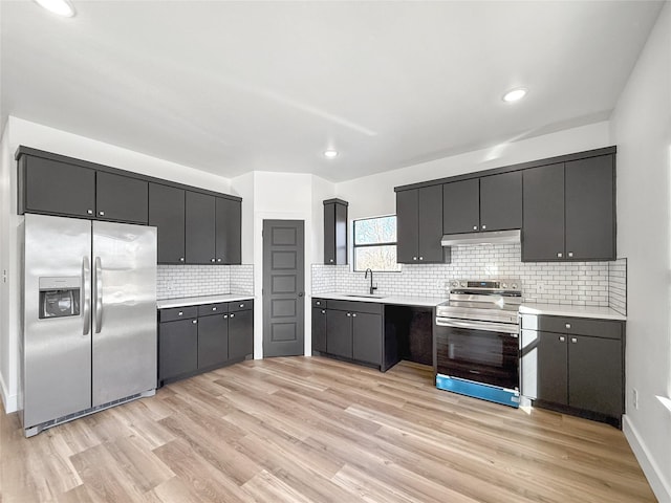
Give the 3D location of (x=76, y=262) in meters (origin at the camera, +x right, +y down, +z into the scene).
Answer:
(-2.26, 0.10, 2.54)

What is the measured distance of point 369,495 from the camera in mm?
1716

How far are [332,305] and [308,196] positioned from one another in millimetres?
1728

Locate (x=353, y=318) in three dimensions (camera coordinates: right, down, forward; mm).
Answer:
(248, 899, 3930)

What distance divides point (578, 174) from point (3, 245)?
19.2 feet

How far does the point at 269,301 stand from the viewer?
4.33 metres

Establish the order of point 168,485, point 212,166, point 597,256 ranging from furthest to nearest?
point 212,166 > point 597,256 > point 168,485

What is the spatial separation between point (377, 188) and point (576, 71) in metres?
2.71

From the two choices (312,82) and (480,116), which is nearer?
(312,82)

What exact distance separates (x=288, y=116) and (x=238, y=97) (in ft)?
1.63

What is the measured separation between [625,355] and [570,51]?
92.5 inches

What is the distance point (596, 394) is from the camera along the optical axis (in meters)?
2.46

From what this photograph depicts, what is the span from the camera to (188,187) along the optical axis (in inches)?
150

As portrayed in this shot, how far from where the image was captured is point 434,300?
3748 mm

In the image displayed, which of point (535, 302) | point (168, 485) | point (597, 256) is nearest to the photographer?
point (168, 485)

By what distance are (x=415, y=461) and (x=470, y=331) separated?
1.47 m

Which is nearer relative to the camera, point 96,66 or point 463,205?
point 96,66

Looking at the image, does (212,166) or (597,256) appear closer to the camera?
(597,256)

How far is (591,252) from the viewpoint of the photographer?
2.74m

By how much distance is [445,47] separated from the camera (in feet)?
6.30

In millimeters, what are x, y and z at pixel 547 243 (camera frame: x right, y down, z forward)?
(2161, -80, 2963)

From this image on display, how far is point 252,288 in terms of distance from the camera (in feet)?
14.2

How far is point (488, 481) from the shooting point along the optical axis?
182cm
